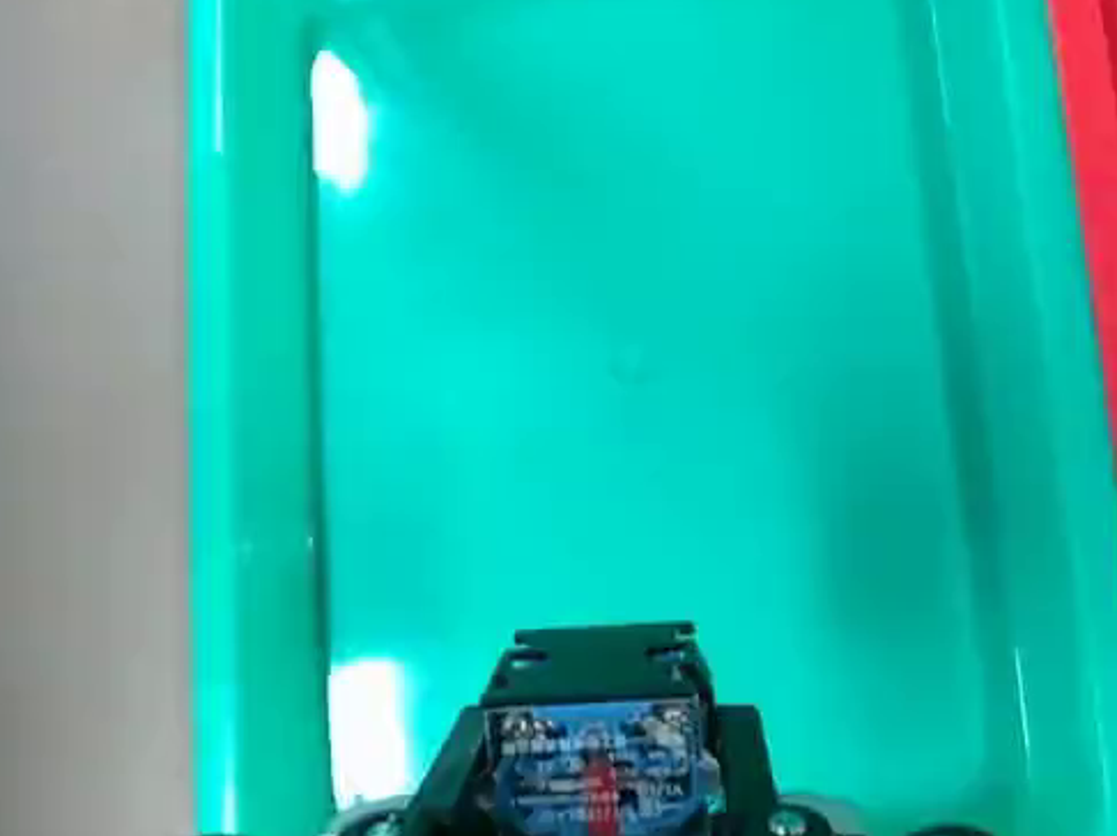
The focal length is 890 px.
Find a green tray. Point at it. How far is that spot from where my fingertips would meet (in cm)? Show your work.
Where the fingertips would meet: at (616, 742), depth ≈ 15.6 cm
Green tray: at (640, 279), depth ≈ 28.8 cm
Ahead = object depth - fingertip depth = 28.8 - 15.6 = 13.2 cm
Right of the fingertips ≈ 0.1 cm
Down from the fingertips ≈ -10.4 cm
Straight-line distance = √(ahead² + right² + down²) = √(13.2² + 0.1² + (-10.4)²) = 16.8 cm
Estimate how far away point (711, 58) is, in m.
0.294
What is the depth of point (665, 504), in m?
0.277
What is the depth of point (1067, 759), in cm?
23.9
